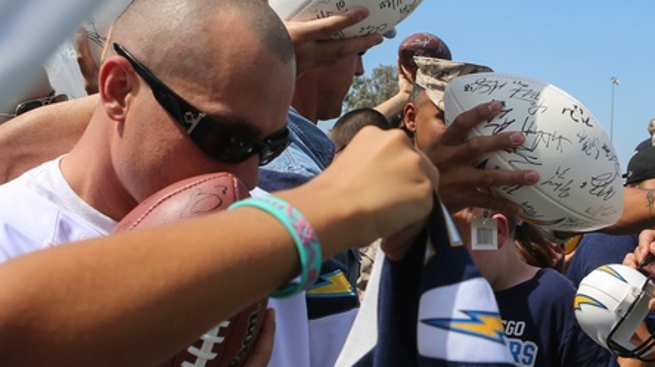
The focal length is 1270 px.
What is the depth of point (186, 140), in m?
1.22
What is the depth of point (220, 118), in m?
1.22
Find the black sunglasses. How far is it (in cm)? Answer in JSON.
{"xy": [207, 126], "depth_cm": 122.3}
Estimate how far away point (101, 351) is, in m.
0.75
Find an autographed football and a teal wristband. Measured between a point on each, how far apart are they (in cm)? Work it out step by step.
Autographed football: pixel (204, 350), depth ≈ 107.6 cm
Teal wristband: pixel (297, 235), depth ≈ 81.1 cm
Gap across the image ≈ 16.5 cm
Depth gap = 107.6 − 81.1 = 26.5 cm
Distance = √(gap across the image² + depth gap²) = √(16.5² + 26.5²) = 31.2 cm
